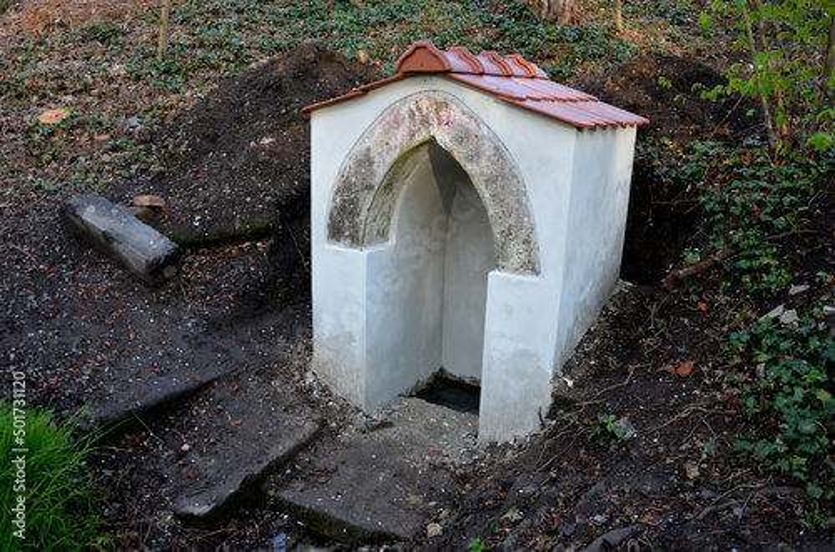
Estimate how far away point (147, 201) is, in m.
6.99
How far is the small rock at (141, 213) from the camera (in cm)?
690.2
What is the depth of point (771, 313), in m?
4.39
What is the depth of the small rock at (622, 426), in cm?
423.0
